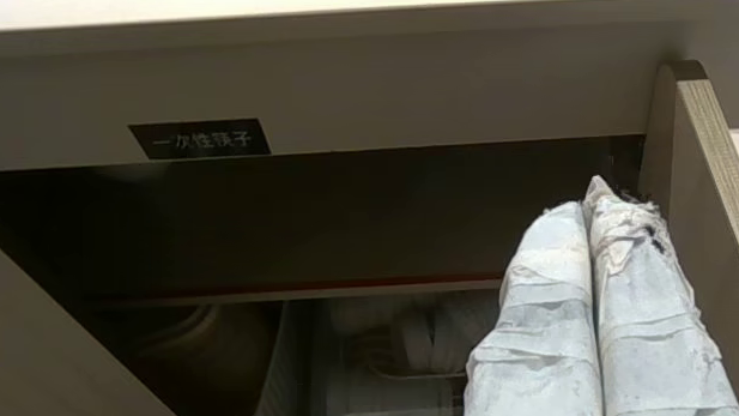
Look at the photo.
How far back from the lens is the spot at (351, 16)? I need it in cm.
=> 35.3 cm
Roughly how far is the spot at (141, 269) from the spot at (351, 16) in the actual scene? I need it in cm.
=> 53.8 cm
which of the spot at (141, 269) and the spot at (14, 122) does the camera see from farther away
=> the spot at (141, 269)
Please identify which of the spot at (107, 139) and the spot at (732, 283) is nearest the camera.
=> the spot at (732, 283)
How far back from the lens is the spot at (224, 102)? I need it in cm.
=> 42.1 cm
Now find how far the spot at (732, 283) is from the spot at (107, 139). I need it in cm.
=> 32.8 cm
